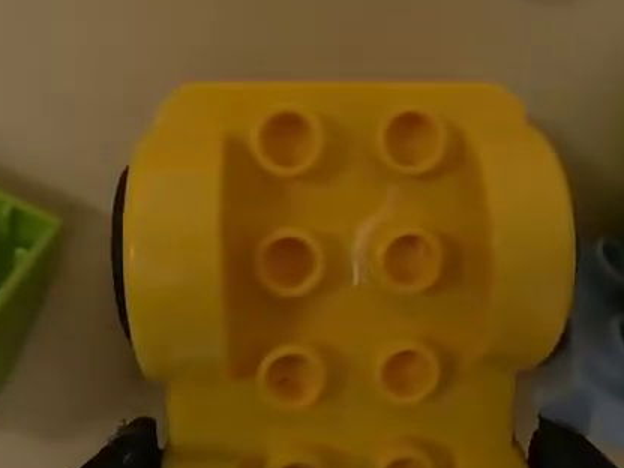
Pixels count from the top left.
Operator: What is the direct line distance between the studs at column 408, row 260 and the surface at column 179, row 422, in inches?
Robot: 1.3 in or so.
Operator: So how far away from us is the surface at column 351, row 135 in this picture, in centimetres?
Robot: The depth is 6.6 cm.
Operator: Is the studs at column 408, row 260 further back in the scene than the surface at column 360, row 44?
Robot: No
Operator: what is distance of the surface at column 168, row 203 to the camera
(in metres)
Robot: Its depth is about 0.062 m.
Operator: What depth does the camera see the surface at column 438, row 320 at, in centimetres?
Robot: Its depth is about 6.7 cm.
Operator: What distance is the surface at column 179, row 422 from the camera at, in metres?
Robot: About 0.070 m.
